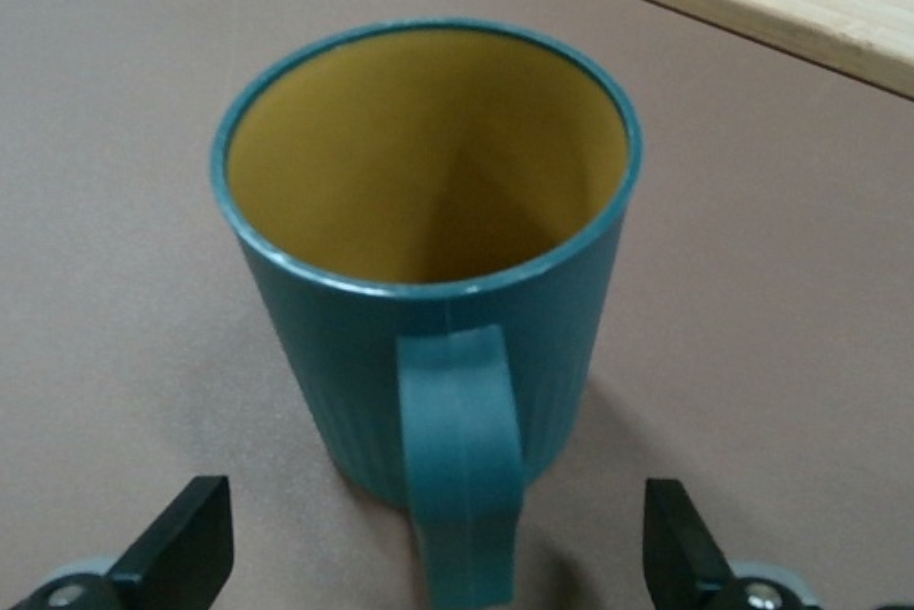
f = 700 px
The gripper, to aim squarely at the handle located at column 458, row 400, must move in the image up.
The end effector points straight at the cup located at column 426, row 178 after shifting 0.5 centimeters to the left and 8.0 centimeters up.
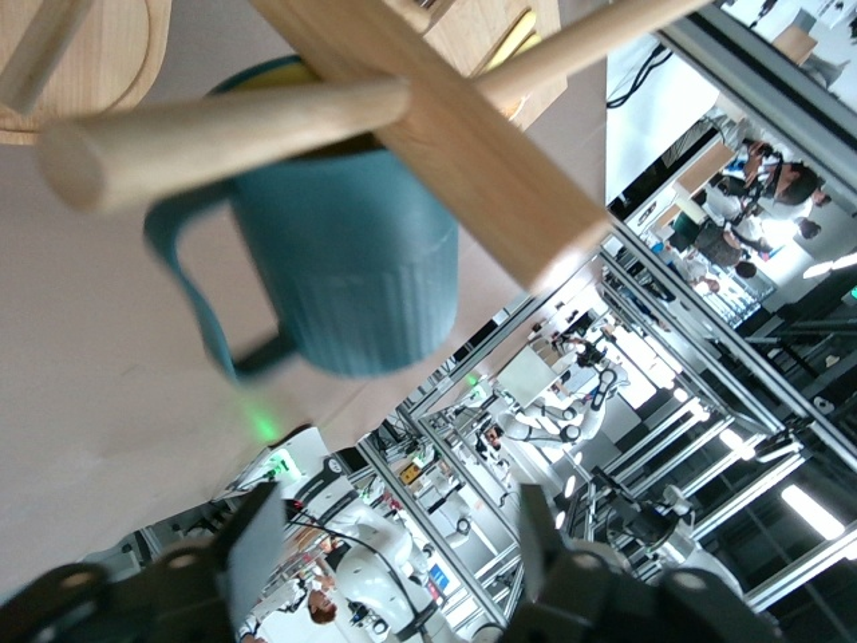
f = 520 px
The gripper, to aim squarely at the dark teal cup, must move in the image up.
The end effector points straight at the handle located at column 174, row 213 after shifting 6.2 centimeters to the left and 9.5 centimeters up.
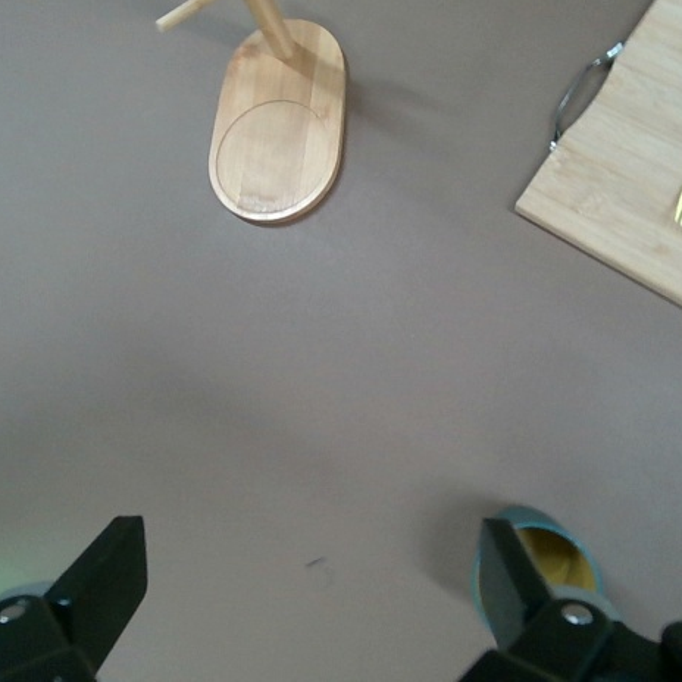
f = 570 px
The gripper, to aim squarely at the bamboo cutting board located at column 606, row 188, must move in the image up.
